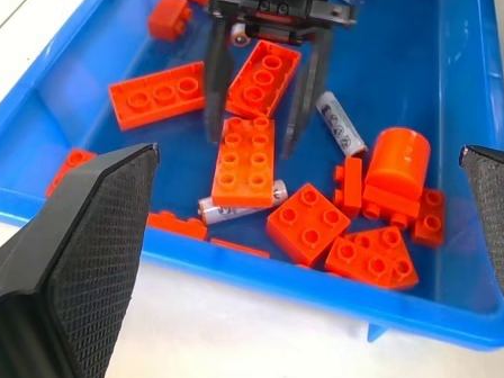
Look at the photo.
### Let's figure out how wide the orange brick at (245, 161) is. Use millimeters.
I'd say 29 millimeters.

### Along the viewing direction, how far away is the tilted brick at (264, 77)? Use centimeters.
27.6 centimeters.

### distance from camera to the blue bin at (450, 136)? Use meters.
Its depth is about 0.252 meters.

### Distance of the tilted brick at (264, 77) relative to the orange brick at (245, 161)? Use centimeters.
Best guess: 6.9 centimeters.

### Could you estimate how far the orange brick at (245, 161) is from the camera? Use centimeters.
I'd estimate 22.9 centimeters.

